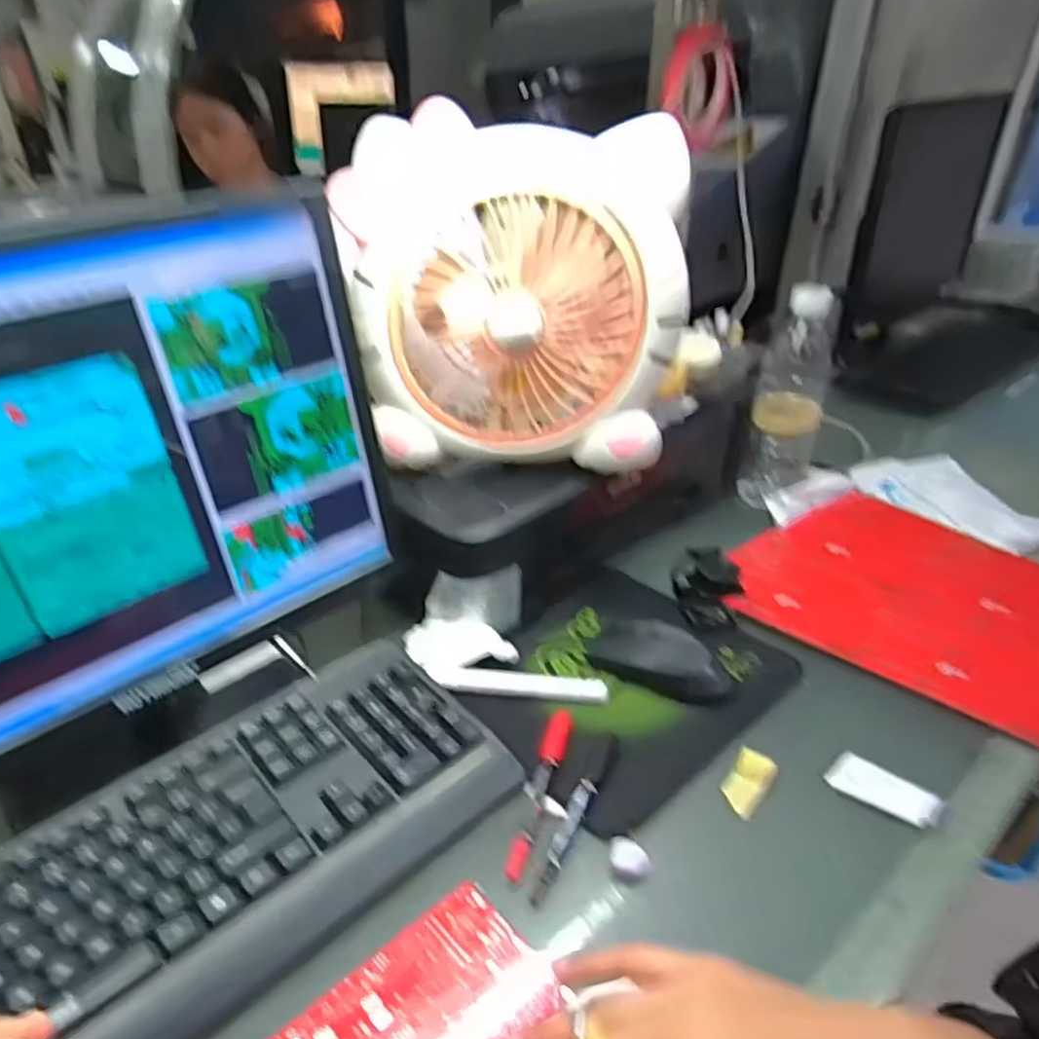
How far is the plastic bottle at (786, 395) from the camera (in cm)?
75.1
